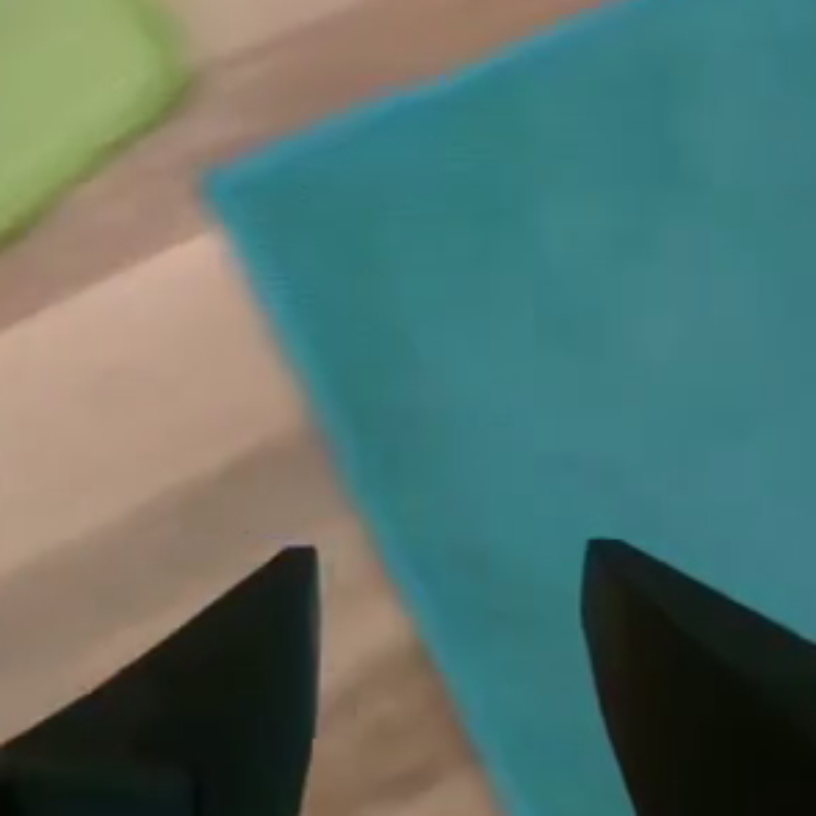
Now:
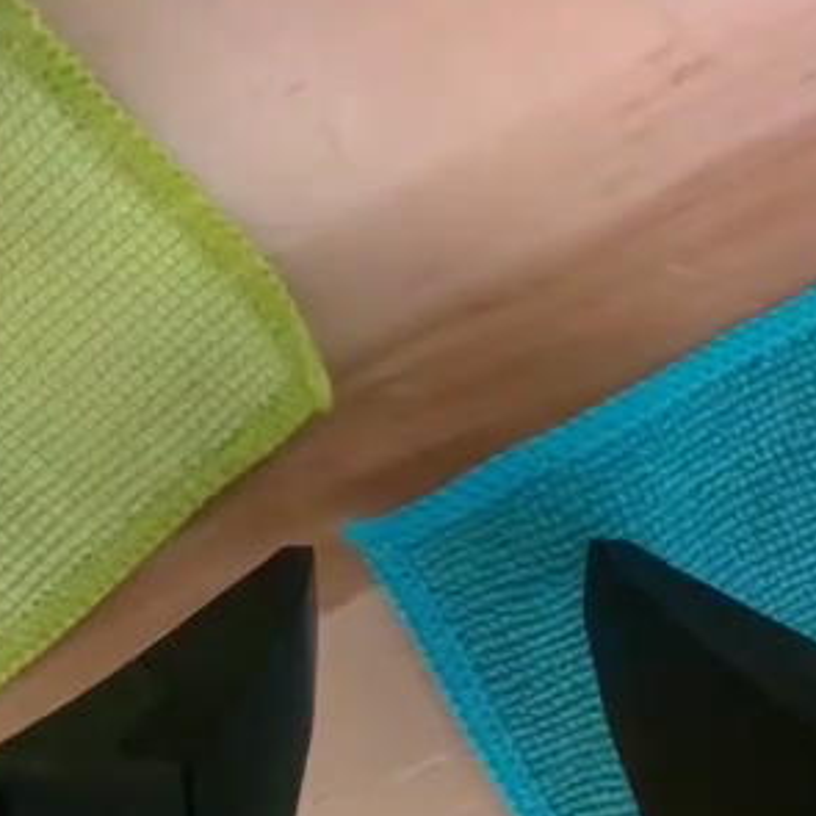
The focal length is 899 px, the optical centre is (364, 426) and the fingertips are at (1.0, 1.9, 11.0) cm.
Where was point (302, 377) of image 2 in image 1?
[168, 62]
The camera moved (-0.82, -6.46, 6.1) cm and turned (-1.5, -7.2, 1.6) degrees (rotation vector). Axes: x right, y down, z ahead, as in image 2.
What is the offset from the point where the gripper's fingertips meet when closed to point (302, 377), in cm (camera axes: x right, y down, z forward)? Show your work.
In image 1: (168, 62)
Lens distortion: small
Corrected for the turn = (168, 62) rotated by (1.5, 7.2, -1.6) degrees = (272, 46)
Parallax in y = 46 - 377 = -331 px
Pixels from centre = 46 - 426 = -380 px
Depth = (focal length * move down - pixels from centre * move ahead) / parallax = (899 * (-6.46) - (-380) * 6.1) / (-331) = (-5807.54 - (-2318)) / (-331) = -3489.54 / (-331) = 10.5 cm
Right of the camera = (x - centre x) * depth / focal length = (302 - 364) * 10.5 / 899 = -0.7 cm
Down from the camera = (y - centre y) * depth / focal length = (377 - 426) * 10.5 / 899 = -0.6 cm
Offset = (right, down, depth) - fingertips = (-0.7, -0.6, 10.5) - (1.0, 1.9, 11.0) = (-1.7, -2.5, -0.5) cm
Would closing now pinch that exact spot? no
